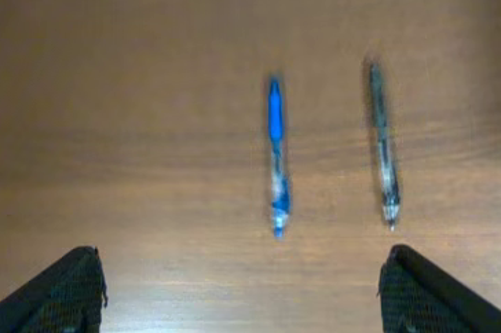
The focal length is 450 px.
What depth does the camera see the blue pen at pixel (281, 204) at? 0.400 m
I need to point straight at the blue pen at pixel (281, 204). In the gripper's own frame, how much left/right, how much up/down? right: 0.027 m, then down: 0.178 m
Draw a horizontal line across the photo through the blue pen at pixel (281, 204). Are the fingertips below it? yes
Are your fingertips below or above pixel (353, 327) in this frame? above
